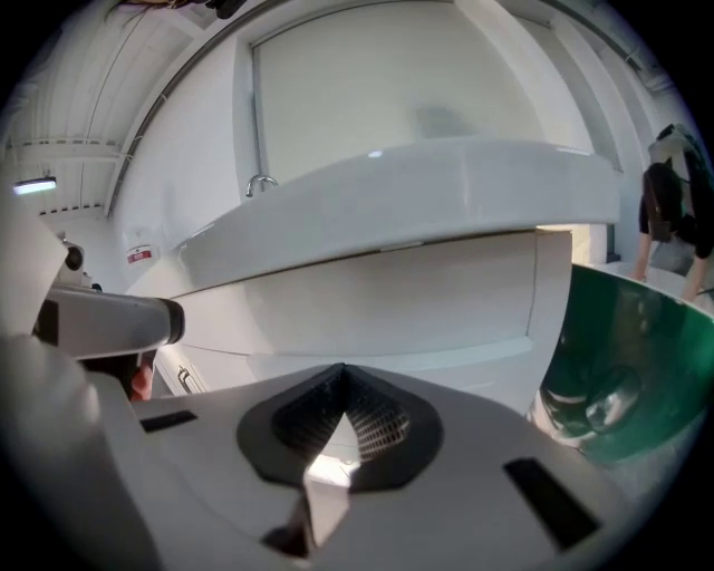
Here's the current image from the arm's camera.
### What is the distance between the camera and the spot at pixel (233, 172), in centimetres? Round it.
55 cm

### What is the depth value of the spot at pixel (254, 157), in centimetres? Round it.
64 cm

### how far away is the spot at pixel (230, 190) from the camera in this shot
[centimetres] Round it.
58 cm

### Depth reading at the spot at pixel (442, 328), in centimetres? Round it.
12 cm

